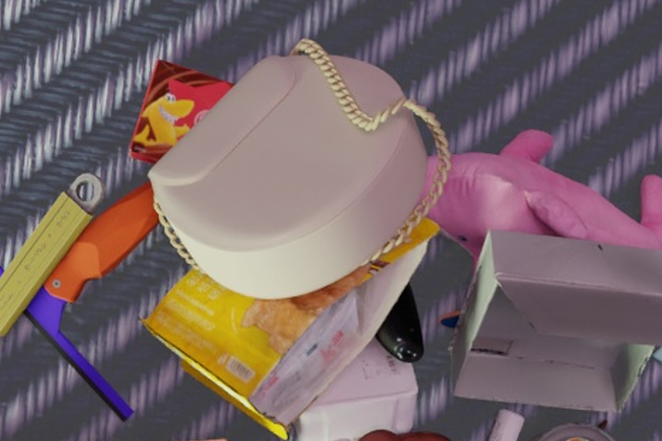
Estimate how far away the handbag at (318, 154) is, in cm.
105.7
